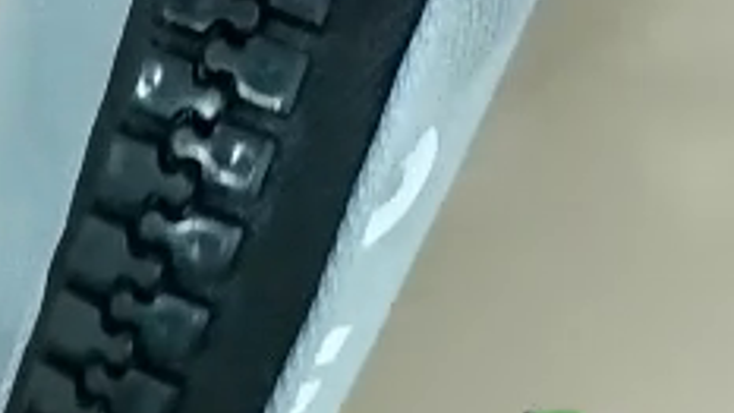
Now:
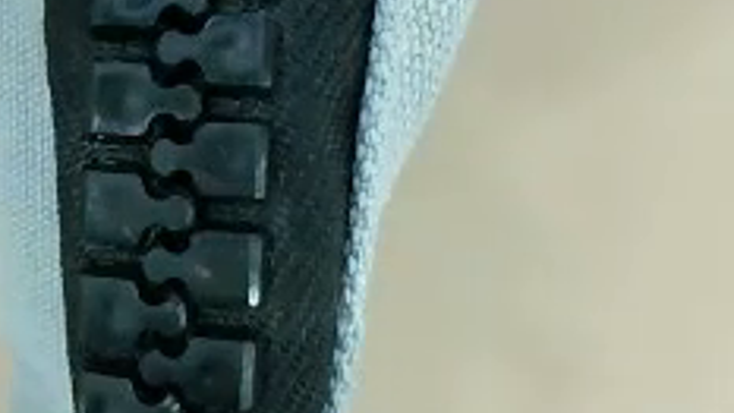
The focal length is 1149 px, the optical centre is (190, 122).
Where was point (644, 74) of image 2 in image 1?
out of view
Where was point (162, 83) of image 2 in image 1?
moved
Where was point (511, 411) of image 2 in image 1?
out of view
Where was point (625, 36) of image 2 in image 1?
out of view
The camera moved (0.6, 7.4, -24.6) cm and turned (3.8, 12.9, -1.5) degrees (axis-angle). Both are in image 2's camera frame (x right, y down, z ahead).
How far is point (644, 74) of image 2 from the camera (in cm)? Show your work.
In image 1: out of view, so can't triangulate
Depth by eye ≈ 46.6 cm
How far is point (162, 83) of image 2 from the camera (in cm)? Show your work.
In image 1: it moved, so can't triangulate
Depth by eye ≈ 8.3 cm
